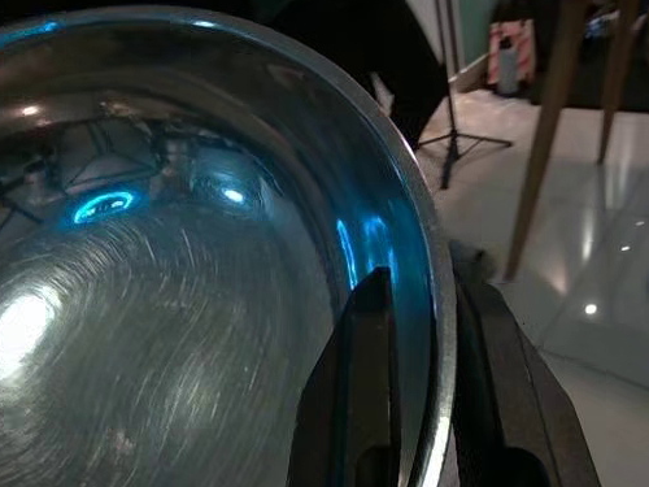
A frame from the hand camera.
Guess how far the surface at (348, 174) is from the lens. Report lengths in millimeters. 119 millimeters
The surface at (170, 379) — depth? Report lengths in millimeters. 128 millimeters
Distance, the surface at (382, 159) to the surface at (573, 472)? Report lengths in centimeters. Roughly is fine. 6 centimeters
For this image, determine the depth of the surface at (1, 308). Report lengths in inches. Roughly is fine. 5 inches
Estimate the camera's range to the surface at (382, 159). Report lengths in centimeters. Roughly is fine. 10 centimeters
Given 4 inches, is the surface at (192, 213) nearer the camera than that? no
